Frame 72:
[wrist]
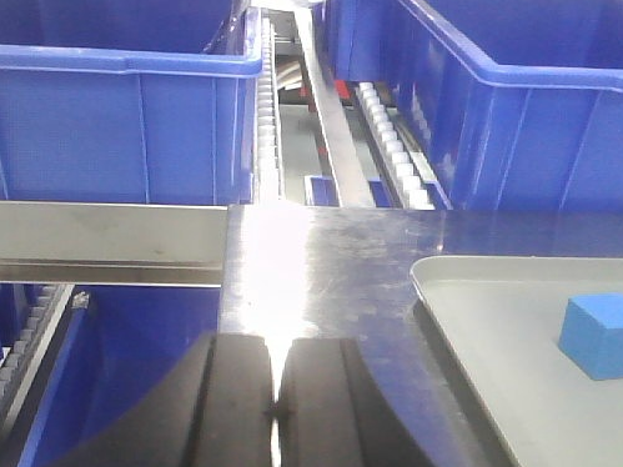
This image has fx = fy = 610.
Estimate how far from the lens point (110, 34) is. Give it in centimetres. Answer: 94.4
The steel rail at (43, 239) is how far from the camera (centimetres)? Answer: 60.3
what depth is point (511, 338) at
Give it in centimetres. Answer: 40.4
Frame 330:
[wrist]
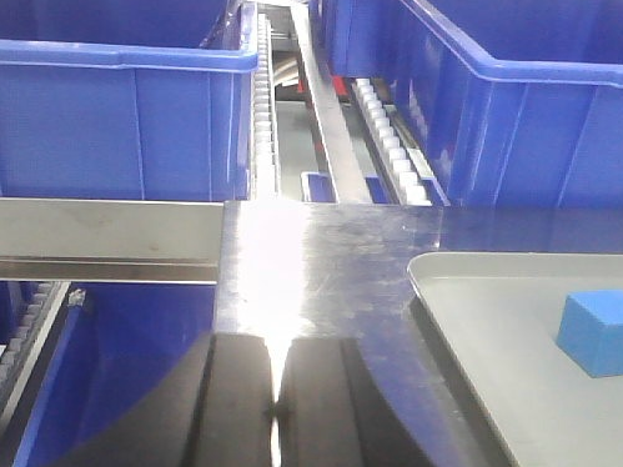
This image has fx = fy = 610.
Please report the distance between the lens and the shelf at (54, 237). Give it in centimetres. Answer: 60.1
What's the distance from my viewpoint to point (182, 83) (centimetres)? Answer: 52.8
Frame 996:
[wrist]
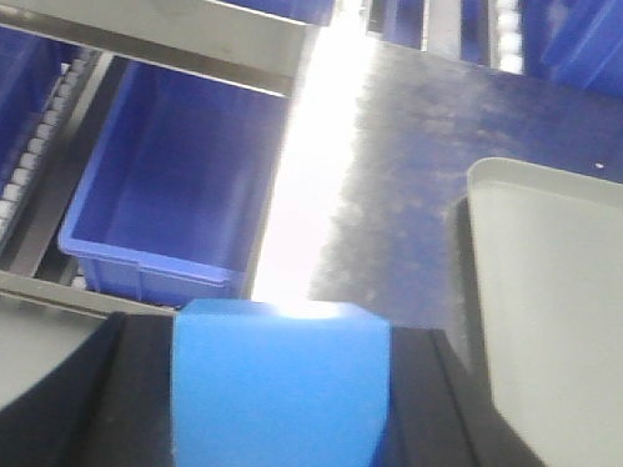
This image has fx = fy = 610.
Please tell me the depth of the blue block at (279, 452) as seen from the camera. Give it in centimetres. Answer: 9.6
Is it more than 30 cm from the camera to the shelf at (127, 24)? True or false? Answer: True.
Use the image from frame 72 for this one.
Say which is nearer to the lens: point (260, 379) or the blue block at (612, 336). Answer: point (260, 379)
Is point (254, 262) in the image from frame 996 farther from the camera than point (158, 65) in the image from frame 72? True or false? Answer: False.
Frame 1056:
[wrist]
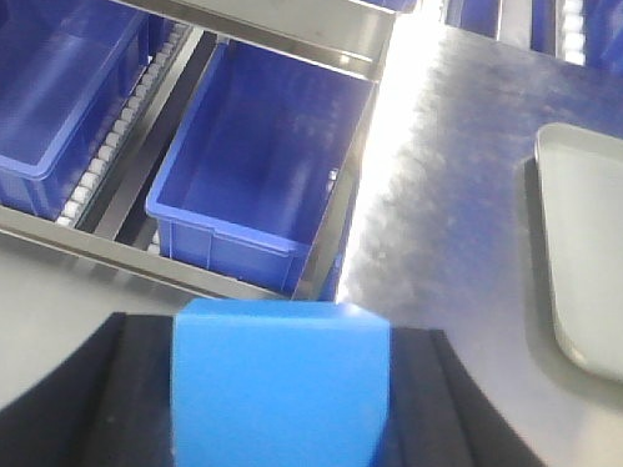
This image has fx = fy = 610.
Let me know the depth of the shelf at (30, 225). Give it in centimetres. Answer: 100.1
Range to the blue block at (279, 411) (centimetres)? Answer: 9.6
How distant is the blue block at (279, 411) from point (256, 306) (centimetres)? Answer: 1.7
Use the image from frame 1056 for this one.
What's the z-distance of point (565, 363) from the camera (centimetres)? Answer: 38.4
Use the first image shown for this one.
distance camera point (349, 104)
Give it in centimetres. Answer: 100.5
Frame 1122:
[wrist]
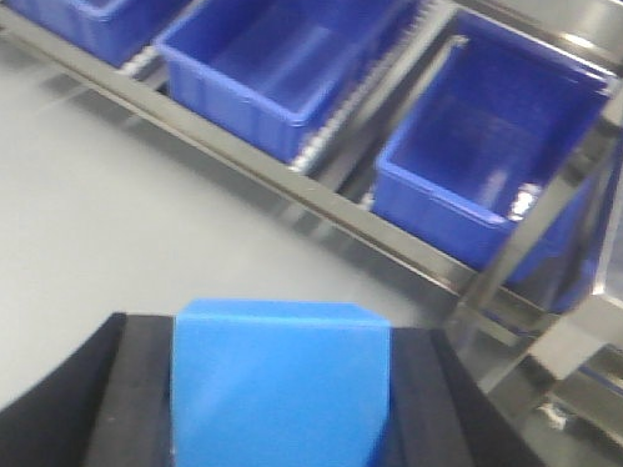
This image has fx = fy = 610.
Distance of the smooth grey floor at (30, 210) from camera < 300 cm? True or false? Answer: True.
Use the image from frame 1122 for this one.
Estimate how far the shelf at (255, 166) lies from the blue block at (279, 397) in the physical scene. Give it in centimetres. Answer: 117.4
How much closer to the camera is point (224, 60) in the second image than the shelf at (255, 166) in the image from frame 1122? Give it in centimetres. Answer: 75.2
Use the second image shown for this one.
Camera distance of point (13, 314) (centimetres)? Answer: 116.2
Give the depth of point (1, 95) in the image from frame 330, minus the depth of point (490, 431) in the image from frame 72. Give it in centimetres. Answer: 19.5
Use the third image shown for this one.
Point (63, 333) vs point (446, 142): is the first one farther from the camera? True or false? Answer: True.
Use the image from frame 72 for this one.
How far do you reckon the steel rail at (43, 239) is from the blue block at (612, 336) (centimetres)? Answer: 50.0
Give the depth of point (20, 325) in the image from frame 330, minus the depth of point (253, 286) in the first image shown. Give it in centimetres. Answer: 75.2
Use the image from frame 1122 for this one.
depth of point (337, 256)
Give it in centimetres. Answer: 139.5
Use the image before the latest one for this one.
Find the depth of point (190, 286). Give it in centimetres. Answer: 102.9
